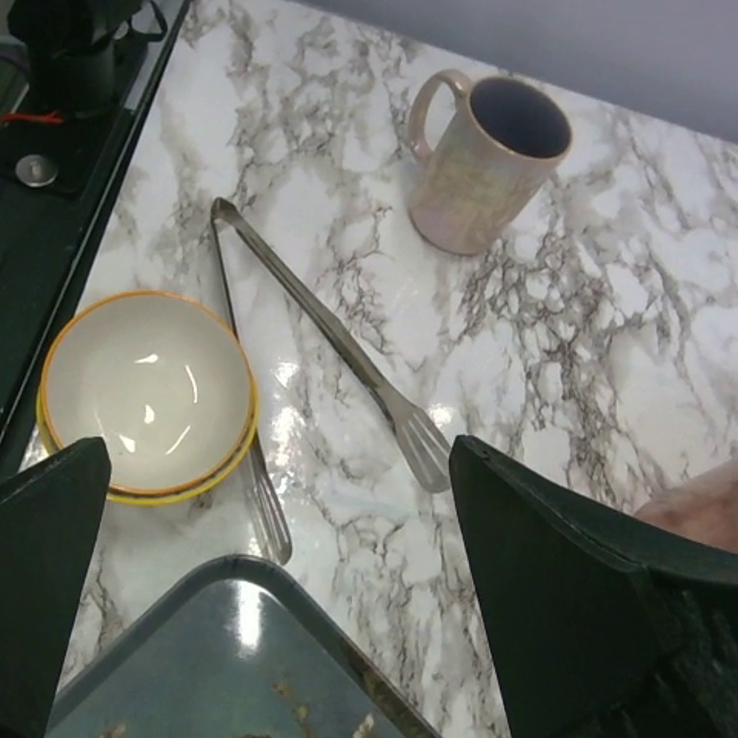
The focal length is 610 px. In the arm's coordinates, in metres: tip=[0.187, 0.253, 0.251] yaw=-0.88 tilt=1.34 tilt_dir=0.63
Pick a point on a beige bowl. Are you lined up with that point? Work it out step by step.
Beige bowl: at (148, 372)
Spot straight below the gripper: (194, 578)
Error right in the image ≈ -0.038 m
Error up in the image ≈ 0.107 m
Image right, in the arm's axes = (cos(yaw), sin(yaw)) = (cos(-0.88), sin(-0.88)) = (0.637, -0.771)
Image up, in the arm's axes = (-sin(yaw), cos(yaw)) = (0.771, 0.637)
Move = error right × image right + error up × image up = -0.038 × (0.637, -0.771) + 0.107 × (0.771, 0.637) = (0.058, 0.097) m
Goal = tip + move = (0.187, 0.253) + (0.058, 0.097) = (0.245, 0.350) m
Length of the move = √(0.058² + 0.097²) = 0.113 m
Lined up (within 0.02 m)? 0.113 ≥ 0.02, so no
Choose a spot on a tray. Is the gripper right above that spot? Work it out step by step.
Tray: at (237, 657)
Spot straight below the gripper: (194, 578)
Error right in the image ≈ 0.027 m
Error up in the image ≈ -0.041 m
Image right, in the arm's axes = (cos(yaw), sin(yaw)) = (cos(-0.88), sin(-0.88)) = (0.637, -0.771)
Image up, in the arm's axes = (-sin(yaw), cos(yaw)) = (0.771, 0.637)
Move = error right × image right + error up × image up = 0.027 × (0.637, -0.771) + (-0.041) × (0.771, 0.637) = (-0.014, -0.047) m
Goal = tip + move = (0.187, 0.253) + (-0.014, -0.047) = (0.173, 0.206) m
Length of the move = √((-0.014)² + (-0.047)²) = 0.049 m
Lined up (within 0.02 m)? 0.049 ≥ 0.02, so no
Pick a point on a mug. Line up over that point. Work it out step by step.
Mug: at (506, 111)
Spot straight below the gripper: (194, 578)
Error right in the image ≈ 0.208 m
Error up in the image ≈ 0.341 m
Image right, in the arm's axes = (cos(yaw), sin(yaw)) = (cos(-0.88), sin(-0.88)) = (0.637, -0.771)
Image up, in the arm's axes = (-sin(yaw), cos(yaw)) = (0.771, 0.637)
Move = error right × image right + error up × image up = 0.208 × (0.637, -0.771) + 0.341 × (0.771, 0.637) = (0.395, 0.057) m
Goal = tip + move = (0.187, 0.253) + (0.395, 0.057) = (0.582, 0.310) m
Length of the move = √(0.395² + 0.057²) = 0.399 m
Lined up before moving (within 0.02 m)? 0.399 ≥ 0.02, so no
